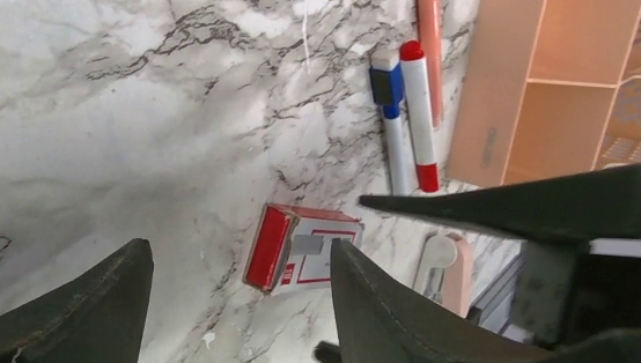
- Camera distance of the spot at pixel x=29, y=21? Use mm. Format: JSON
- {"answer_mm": 119}
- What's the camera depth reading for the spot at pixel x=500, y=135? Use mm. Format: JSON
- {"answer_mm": 376}
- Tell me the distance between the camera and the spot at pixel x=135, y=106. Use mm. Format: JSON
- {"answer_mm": 152}
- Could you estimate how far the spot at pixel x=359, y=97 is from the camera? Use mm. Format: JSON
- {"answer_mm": 265}
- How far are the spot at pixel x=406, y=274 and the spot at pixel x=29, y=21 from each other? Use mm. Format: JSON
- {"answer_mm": 333}
